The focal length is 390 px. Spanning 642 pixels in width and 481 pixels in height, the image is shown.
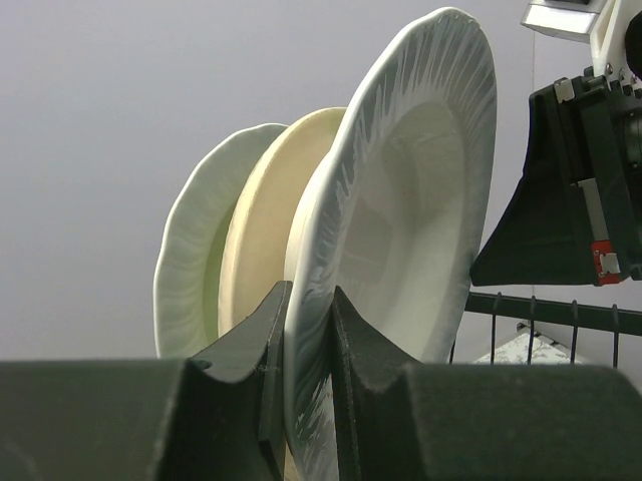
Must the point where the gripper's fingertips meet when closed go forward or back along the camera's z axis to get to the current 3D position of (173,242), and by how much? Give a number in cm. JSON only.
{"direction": "forward", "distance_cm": 3.3}

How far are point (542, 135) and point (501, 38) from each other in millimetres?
377

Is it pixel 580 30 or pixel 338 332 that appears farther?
pixel 580 30

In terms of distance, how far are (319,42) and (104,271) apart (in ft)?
1.044

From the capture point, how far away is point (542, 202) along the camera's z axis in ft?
0.662

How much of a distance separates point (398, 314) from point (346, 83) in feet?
0.969

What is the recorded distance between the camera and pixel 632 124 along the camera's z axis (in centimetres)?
16.8

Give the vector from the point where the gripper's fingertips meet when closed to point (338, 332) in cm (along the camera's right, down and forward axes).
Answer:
(0.8, 0.3, -5.3)

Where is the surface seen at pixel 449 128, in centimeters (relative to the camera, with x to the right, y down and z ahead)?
(6.6, -5.6, 18.9)

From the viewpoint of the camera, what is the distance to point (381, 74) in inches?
4.50

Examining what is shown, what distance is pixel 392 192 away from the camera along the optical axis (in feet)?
0.662

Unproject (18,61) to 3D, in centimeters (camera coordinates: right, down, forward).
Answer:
(-24.7, -15.4, 32.7)

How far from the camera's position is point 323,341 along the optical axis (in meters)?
0.116

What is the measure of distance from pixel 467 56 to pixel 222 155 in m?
0.121

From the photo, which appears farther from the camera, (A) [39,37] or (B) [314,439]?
(A) [39,37]

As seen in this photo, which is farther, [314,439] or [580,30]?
[580,30]

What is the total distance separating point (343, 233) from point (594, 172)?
132 mm

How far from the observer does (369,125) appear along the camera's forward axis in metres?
0.117

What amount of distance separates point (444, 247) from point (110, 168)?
0.303m

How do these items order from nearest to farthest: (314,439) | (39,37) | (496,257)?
(314,439) → (496,257) → (39,37)

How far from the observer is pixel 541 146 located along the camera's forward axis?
7.69 inches

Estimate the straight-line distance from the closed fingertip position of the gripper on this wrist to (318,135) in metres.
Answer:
0.085

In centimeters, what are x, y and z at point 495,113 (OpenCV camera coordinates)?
(9.6, -6.9, 20.6)

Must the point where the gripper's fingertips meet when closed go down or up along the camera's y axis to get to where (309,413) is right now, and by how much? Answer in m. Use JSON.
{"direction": "down", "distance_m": 0.031}

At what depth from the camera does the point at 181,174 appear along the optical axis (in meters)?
0.386

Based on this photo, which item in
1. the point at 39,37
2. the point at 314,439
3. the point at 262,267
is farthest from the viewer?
the point at 39,37

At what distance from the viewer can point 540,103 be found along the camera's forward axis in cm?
18.9
